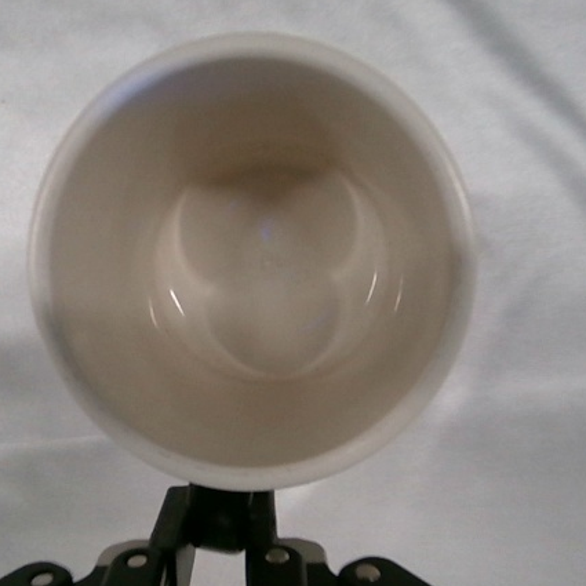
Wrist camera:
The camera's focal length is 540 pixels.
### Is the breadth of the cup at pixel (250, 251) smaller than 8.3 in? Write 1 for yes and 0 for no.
1

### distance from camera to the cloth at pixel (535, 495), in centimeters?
29.1 cm

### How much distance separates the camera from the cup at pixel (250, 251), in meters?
0.184 m

